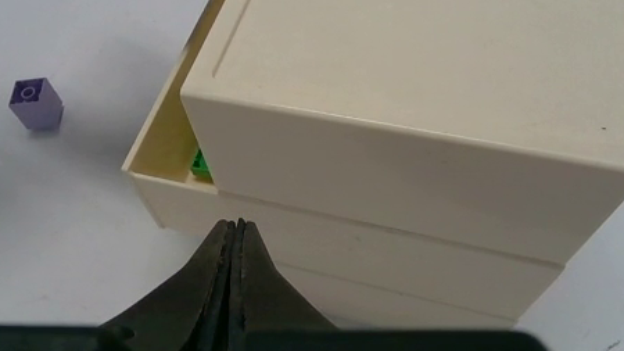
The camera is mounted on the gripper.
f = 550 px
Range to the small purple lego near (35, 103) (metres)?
0.505
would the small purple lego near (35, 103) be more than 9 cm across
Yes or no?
no
